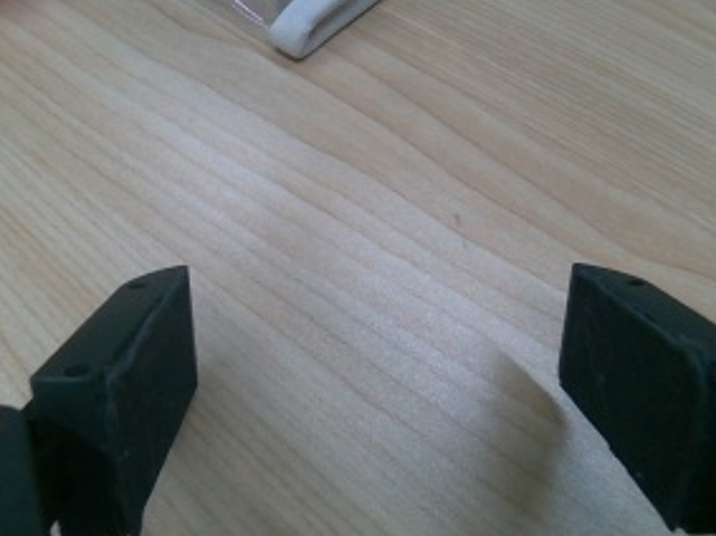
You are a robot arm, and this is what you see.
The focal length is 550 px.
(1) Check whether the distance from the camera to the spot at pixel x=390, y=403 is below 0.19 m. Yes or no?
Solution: yes
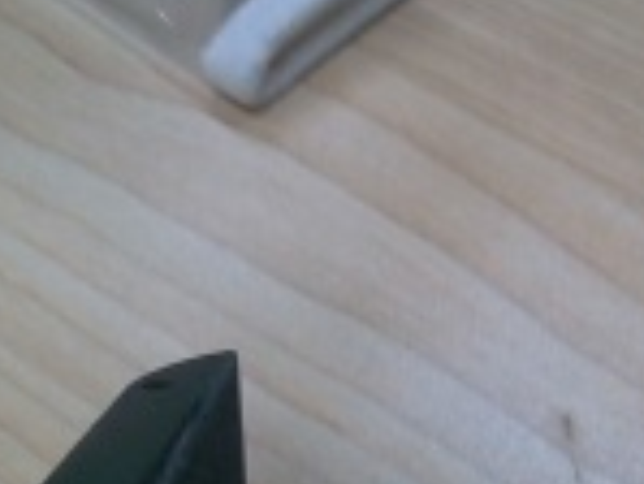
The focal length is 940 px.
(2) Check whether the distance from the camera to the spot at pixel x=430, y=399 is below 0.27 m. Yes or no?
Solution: yes
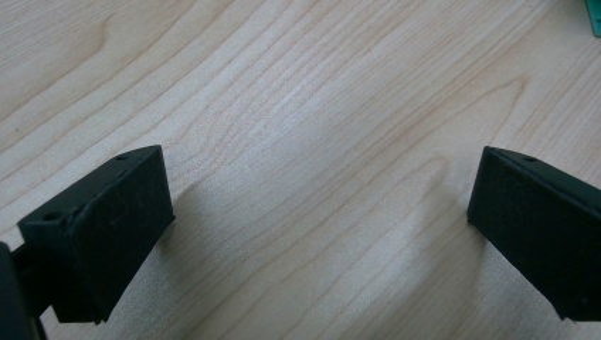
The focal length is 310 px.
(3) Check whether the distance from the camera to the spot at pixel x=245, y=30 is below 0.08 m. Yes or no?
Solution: no
